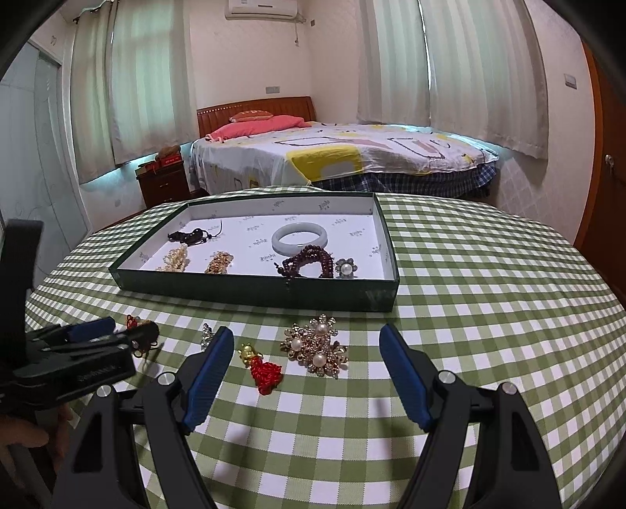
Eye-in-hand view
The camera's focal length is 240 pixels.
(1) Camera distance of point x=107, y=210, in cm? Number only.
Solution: 179
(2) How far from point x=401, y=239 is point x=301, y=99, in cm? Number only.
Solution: 283
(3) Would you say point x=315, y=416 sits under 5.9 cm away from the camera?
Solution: No
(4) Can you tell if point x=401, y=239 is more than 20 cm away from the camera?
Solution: Yes
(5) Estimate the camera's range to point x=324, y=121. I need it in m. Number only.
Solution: 2.38
